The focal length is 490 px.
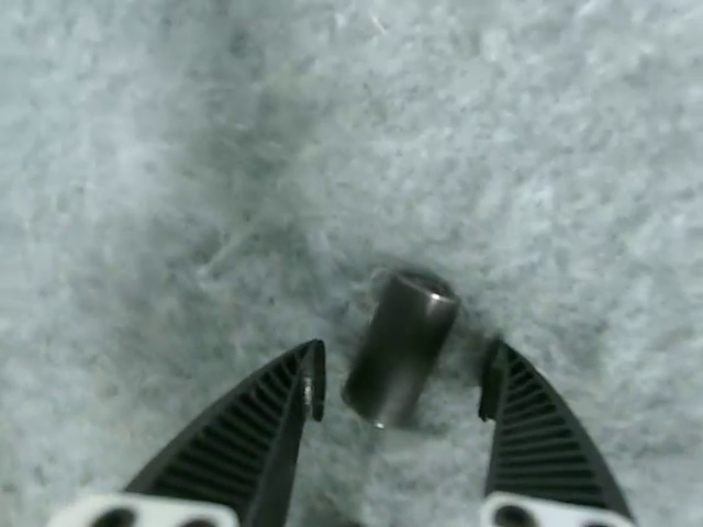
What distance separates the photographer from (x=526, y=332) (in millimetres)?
114

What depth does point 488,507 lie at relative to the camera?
74mm

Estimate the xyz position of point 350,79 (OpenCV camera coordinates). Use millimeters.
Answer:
(-4, -47, 127)

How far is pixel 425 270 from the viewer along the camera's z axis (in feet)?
0.399

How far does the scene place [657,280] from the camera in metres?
0.106

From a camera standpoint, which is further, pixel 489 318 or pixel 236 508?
pixel 489 318

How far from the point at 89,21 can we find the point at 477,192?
5.22 inches

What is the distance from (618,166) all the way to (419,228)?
0.046 meters

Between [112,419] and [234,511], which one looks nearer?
[234,511]

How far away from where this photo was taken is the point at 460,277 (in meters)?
0.119

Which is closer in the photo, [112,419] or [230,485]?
[230,485]

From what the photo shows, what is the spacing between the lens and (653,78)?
10.6cm

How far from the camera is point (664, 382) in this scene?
106 millimetres

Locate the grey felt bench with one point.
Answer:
(571, 132)

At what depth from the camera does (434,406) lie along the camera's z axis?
12.1cm

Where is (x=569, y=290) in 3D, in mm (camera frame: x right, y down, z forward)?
(46, 6, 111)

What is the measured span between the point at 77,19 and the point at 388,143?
0.369 feet
